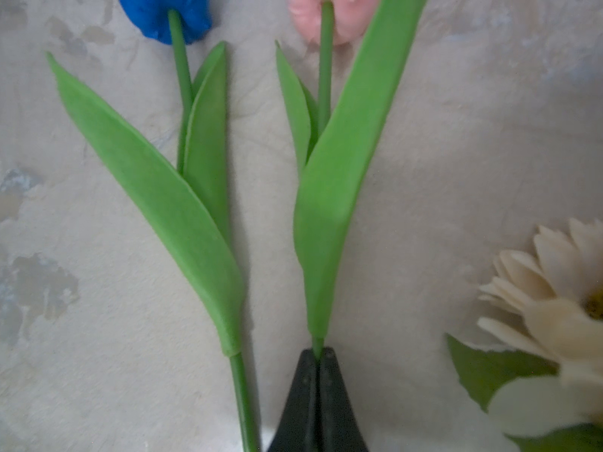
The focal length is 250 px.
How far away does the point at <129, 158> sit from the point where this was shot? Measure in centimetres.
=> 9.2 cm
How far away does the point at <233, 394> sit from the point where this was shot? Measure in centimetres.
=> 10.5 cm
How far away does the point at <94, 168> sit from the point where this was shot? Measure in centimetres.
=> 12.7 cm
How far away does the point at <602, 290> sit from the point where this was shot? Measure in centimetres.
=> 7.7 cm
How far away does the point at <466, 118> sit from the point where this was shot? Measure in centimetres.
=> 10.0 cm
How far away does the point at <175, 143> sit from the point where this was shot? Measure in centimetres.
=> 12.1 cm
